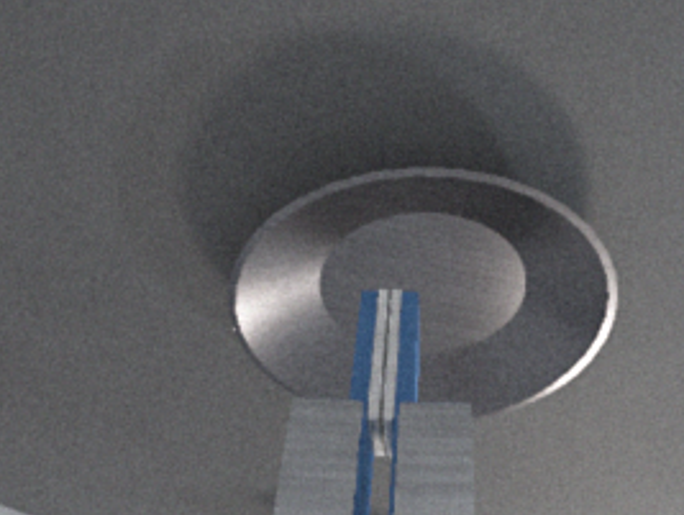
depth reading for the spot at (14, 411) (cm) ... 35.3
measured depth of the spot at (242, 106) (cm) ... 18.9
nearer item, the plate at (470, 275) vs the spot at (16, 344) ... plate at (470, 275)
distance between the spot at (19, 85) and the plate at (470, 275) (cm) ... 17.9
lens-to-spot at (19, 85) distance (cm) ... 18.9
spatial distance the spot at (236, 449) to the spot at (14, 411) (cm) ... 15.1
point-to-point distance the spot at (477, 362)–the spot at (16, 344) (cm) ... 23.7
